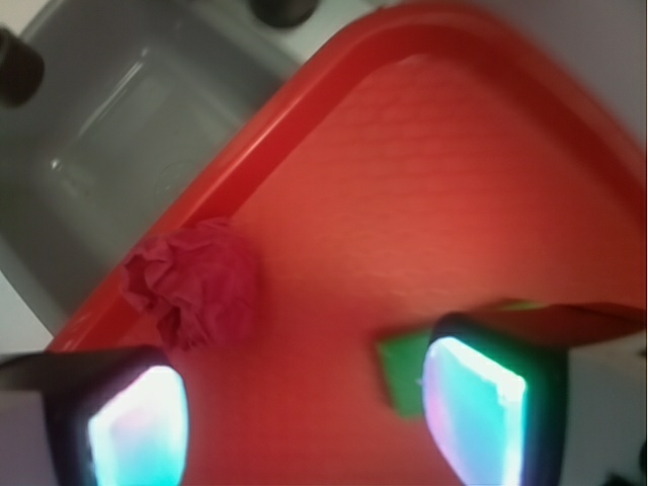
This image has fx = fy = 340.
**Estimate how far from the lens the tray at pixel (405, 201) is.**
5.4 in

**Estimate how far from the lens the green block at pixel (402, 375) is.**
5.0 in

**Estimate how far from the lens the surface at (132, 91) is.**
8.4 in

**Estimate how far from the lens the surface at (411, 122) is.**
5.5 in

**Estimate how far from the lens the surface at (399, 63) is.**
5.5 in

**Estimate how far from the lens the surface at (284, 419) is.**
5.3 in

